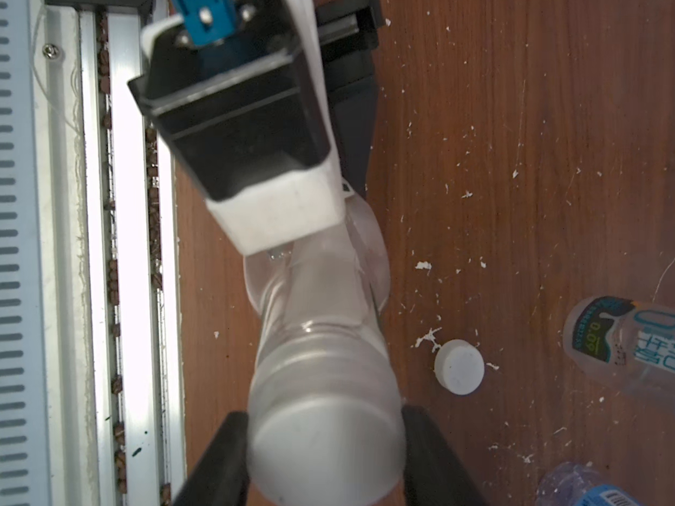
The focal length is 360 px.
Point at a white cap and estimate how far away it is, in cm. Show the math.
Pixel: (459, 360)
Edges: (448, 389), (470, 344)
Span in the image = √((470 − 448)² + (389 − 344)²) = 50 px
True span ≈ 4.1 cm
Depth = focal length × true span ÷ span in the image = 360 × 4.1 ÷ 50 = 29.5 cm
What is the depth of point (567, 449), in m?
0.345
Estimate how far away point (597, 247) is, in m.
0.353
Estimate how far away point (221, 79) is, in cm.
6.6
